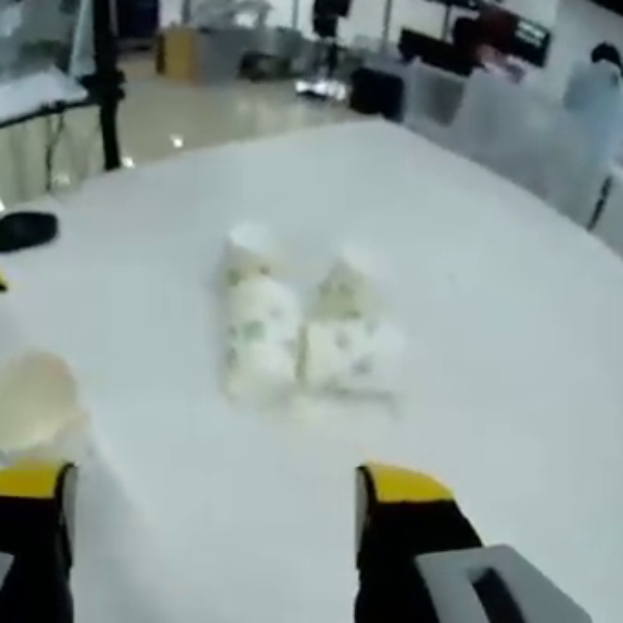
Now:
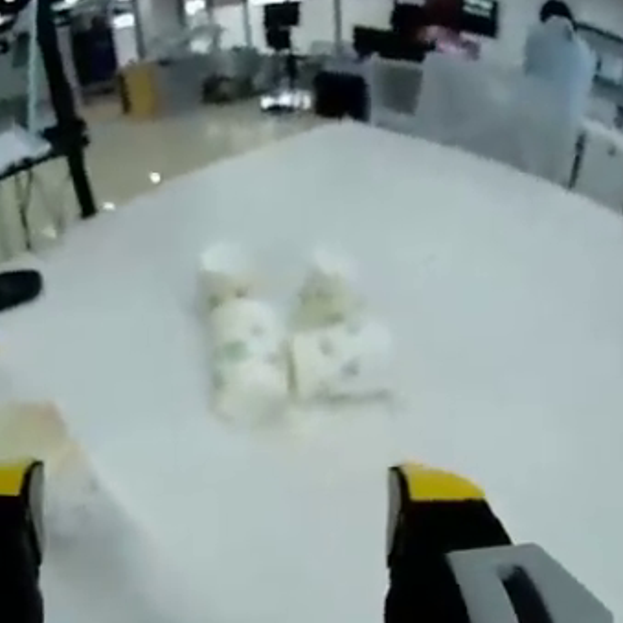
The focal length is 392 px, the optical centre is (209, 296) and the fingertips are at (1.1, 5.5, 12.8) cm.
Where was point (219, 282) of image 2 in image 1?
[245, 257]
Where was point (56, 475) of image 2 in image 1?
[59, 439]
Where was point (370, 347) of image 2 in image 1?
[384, 348]
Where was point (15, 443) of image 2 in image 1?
[22, 399]
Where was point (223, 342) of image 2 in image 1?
[241, 320]
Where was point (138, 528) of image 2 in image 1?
[131, 501]
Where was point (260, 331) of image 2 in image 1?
[278, 314]
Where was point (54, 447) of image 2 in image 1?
[61, 410]
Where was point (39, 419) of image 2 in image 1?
[48, 375]
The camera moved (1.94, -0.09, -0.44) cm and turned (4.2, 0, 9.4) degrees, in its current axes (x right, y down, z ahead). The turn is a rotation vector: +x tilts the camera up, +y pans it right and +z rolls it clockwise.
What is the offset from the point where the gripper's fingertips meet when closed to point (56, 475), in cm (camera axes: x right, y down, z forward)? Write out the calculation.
Match in image 1: (59, 439)
Lens distortion: too large to triangulate
Estimated depth ≈ 19.4 cm
Right of the camera ≈ -8.8 cm
Down from the camera ≈ 10.2 cm
Offset = (right, down, depth) − fingertips = (-8.8, 10.2, 19.4) − (1.1, 5.5, 12.8) = (-9.9, 4.7, 6.6) cm
If I closed now, would that point be between the fingertips? no
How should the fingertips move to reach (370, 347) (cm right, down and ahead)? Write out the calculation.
Match in image 1: (384, 348)
Lens distortion: too large to triangulate
Estimated depth ≈ 27.0 cm
Right of the camera ≈ 11.8 cm
Down from the camera ≈ 3.8 cm
Offset = (right, down, depth) − fingertips = (11.8, 3.8, 27.0) − (1.1, 5.5, 12.8) = (10.7, -1.7, 14.2) cm
If I closed now, would that point be between the fingertips? no
